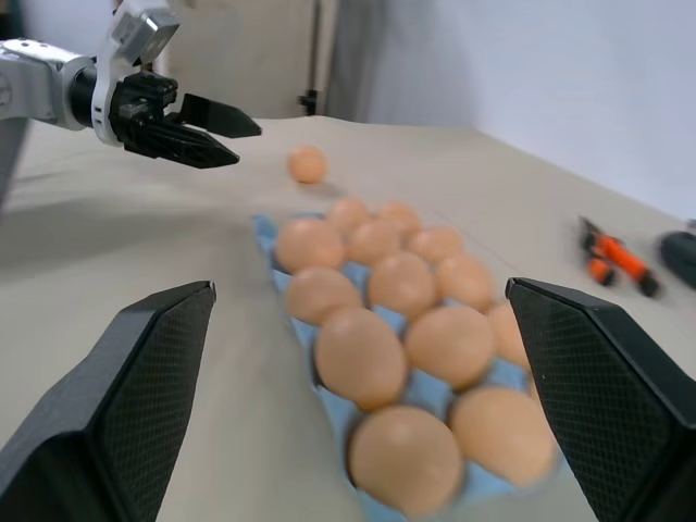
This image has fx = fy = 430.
What's the camera depth reading for the carton located at [266, 233]? (in meters) Tell me briefly.
I'd estimate 0.322 metres.
What's the camera depth reading for the loose egg located at [308, 165]? (in meters) Tell me briefly.
I'd estimate 0.473 metres.
What's the camera depth reading for pixel [497, 380]? (in meters) Tell me briefly.
I'd estimate 0.217 metres.
What's the camera depth reading for pixel [322, 385]? (in meters) Tell me briefly.
I'd estimate 0.207 metres.
What's the camera depth reading for pixel [128, 95]? (in meters) Tell me briefly.
I'd estimate 0.325 metres.
What's the camera depth reading for pixel [313, 286]? (in meters) Tell me briefly.
I'd estimate 0.238 metres.
Which is further into the scene, pixel [312, 281] or pixel [240, 124]? Tell me briefly.
Looks like pixel [240, 124].
